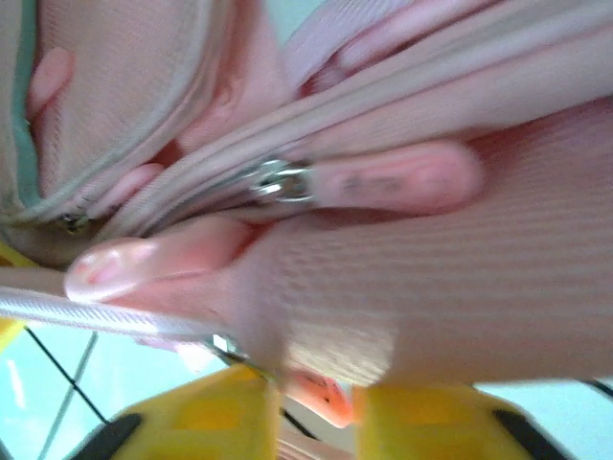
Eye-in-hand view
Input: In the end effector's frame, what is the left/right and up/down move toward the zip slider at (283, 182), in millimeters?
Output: Shift 8 mm to the left and 39 mm up.
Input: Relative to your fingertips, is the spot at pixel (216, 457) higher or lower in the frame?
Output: In the frame, the spot at pixel (216, 457) appears lower than the fingertips.
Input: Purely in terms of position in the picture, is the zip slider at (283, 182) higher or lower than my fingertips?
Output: The zip slider at (283, 182) is higher in the picture.
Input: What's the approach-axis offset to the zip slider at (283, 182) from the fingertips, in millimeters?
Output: Something like 29 mm.
